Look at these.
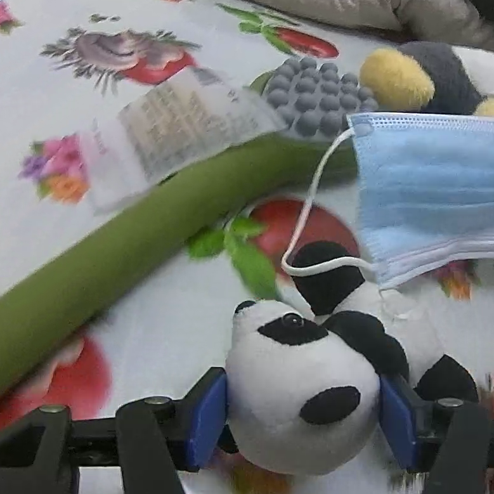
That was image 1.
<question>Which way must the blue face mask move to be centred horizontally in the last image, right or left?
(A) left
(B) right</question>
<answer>A</answer>
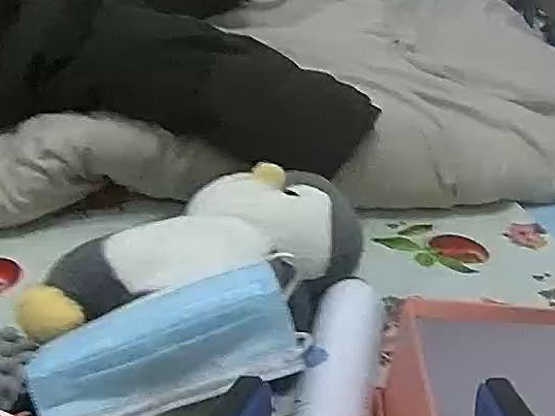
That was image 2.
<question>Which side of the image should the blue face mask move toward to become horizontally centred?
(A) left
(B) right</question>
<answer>B</answer>
